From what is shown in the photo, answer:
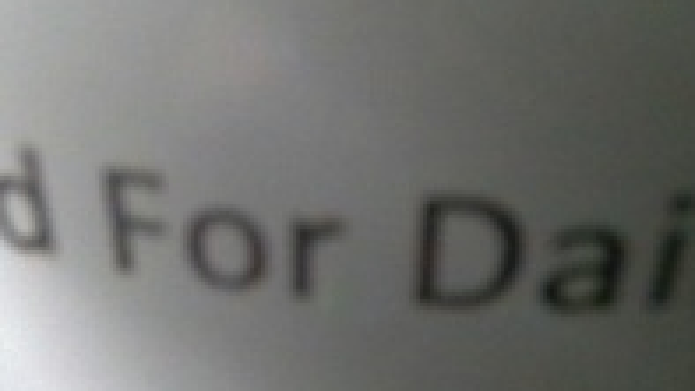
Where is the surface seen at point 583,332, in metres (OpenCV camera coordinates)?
(0.014, 0.008, 0.045)

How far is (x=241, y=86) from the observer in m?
0.041

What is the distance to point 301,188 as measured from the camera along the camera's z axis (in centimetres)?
4.2

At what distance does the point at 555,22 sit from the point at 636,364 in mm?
21

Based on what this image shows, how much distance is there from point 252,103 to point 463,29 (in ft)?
0.038

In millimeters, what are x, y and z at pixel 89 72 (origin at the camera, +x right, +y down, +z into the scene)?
(-14, -7, 41)

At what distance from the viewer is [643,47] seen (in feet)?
0.129

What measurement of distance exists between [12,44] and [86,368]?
21 millimetres

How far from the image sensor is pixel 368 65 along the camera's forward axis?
4.0 centimetres

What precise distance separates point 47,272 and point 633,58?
36 millimetres

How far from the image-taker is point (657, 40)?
39mm

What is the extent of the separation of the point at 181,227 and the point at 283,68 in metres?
0.011

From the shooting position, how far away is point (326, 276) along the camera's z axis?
4.4 centimetres

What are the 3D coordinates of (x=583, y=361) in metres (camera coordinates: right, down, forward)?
(0.014, 0.010, 0.046)

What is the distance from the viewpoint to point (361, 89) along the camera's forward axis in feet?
0.132

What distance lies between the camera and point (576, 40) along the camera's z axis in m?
0.039

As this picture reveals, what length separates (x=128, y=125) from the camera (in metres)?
0.042
